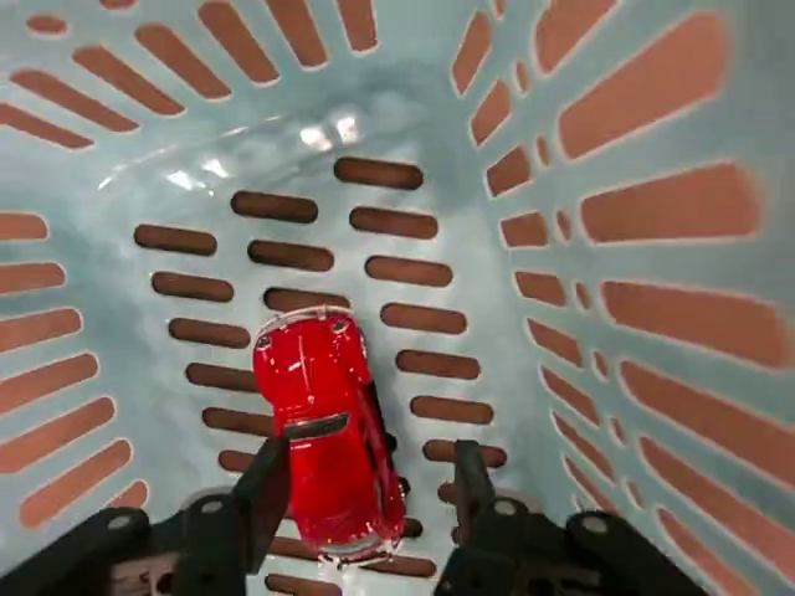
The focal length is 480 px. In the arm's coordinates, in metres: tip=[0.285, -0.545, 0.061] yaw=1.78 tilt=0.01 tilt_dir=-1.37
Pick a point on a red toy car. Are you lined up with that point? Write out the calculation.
Red toy car: at (326, 436)
Where the gripper would land: (381, 418)
Gap right in the image ≈ -0.020 m
Gap up in the image ≈ -0.001 m
Image right, in the arm's axes = (cos(yaw), sin(yaw)) = (cos(1.78), sin(1.78)) = (-0.208, 0.978)
Image up, in the arm's axes = (-sin(yaw), cos(yaw)) = (-0.978, -0.208)
Move = gap right × image right + gap up × image up = -0.020 × (-0.208, 0.978) + (-0.001) × (-0.978, -0.208) = (0.005, -0.019) m
New position = tip + move = (0.285, -0.545) + (0.005, -0.019) = (0.290, -0.564) m
Length of the move = √(0.005² + (-0.019)²) = 0.01965 m
Lined up (within 0.02 m)? 0.01965 < 0.02, so yes
